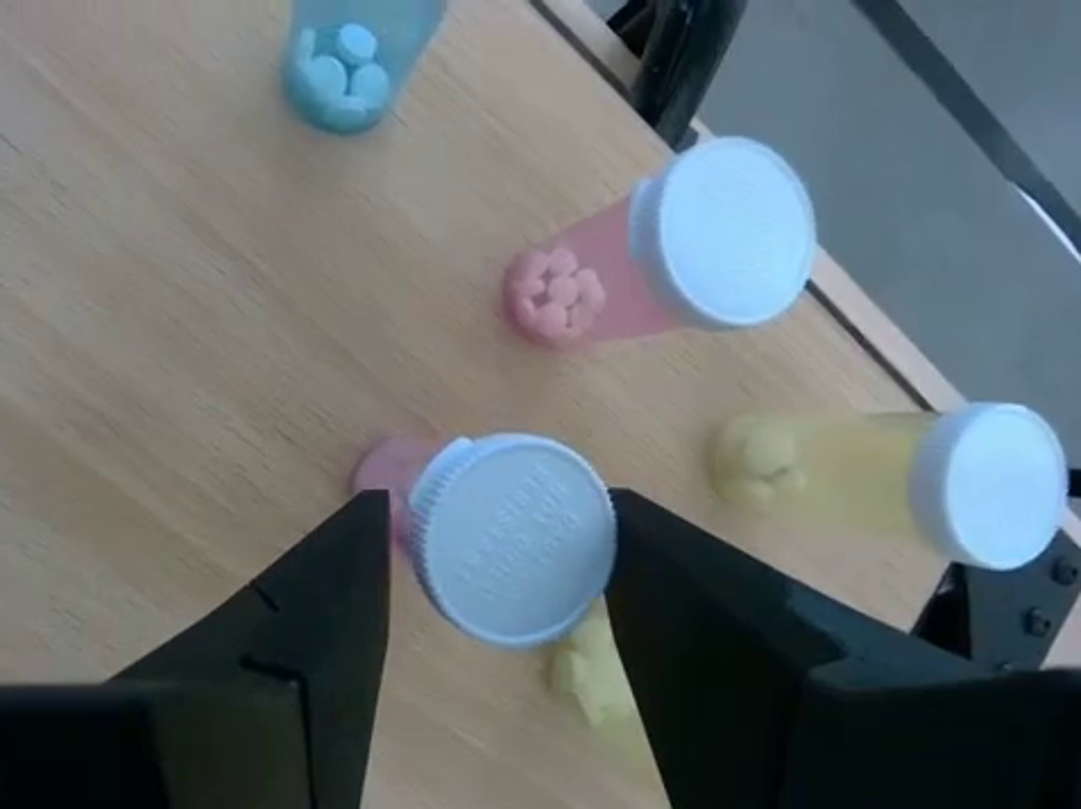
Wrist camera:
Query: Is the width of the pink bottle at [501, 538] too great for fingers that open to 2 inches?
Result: Nope.
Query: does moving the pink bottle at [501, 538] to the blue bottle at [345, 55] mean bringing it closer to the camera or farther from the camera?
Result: Farther.
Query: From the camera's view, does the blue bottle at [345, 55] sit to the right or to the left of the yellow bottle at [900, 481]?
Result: Left.
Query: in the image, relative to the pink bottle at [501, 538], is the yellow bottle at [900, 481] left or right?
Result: Right.
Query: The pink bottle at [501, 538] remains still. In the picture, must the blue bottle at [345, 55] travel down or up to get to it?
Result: Down.
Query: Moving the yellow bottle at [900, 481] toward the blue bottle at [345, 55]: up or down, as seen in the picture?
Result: Up.
